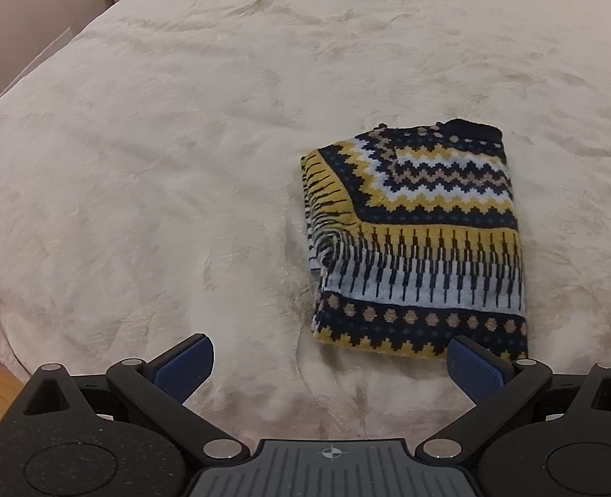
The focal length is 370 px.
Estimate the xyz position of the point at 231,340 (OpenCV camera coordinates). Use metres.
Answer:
(-0.065, 0.079, 0.307)

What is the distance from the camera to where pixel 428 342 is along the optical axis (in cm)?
28.4

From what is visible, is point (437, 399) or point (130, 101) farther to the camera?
point (130, 101)

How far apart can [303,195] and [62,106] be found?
474mm

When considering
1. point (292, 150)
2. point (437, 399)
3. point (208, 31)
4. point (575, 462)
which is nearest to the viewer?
point (575, 462)

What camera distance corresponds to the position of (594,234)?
339 millimetres

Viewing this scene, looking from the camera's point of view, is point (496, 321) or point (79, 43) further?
point (79, 43)

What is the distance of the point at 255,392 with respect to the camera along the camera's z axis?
287 mm

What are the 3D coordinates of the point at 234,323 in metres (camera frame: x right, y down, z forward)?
(-0.063, 0.065, 0.315)

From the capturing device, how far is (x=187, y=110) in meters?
0.459

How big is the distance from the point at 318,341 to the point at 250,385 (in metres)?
0.069

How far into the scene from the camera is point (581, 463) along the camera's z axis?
44 millimetres

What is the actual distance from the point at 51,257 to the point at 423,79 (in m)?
0.540

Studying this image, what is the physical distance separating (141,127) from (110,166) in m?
0.072

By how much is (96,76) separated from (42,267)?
382 mm

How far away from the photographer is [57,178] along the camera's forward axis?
406 millimetres

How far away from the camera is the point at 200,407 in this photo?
0.935ft

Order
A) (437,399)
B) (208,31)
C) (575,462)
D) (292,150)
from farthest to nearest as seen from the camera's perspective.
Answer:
(208,31) > (292,150) > (437,399) > (575,462)

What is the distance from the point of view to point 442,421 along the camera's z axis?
0.260 metres

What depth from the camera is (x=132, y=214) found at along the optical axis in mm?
373

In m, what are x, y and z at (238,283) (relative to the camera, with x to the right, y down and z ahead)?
(-0.062, 0.032, 0.333)

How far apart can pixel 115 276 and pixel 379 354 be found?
0.264 m

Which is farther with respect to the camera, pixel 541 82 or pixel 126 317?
pixel 541 82
